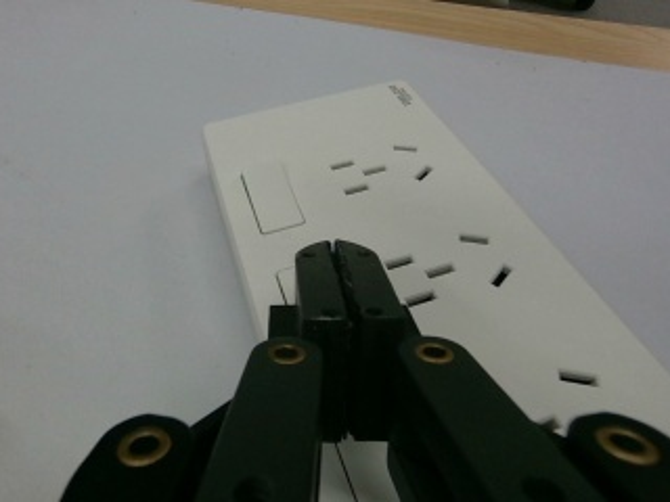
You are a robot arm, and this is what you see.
distance between pixel (620, 72) and the power strip at pixel (478, 210): 15 centimetres
more distant: pixel (620, 72) or pixel (254, 333): Pixel (620, 72)
the power strip at pixel (478, 210) farther than pixel (233, 440) by: 9 centimetres
pixel (610, 59) z-depth: 28 centimetres
dist pixel (610, 59) to pixel (537, 65): 8 centimetres
depth reading for pixel (583, 157): 19 centimetres
distance from camera to pixel (197, 88): 23 centimetres
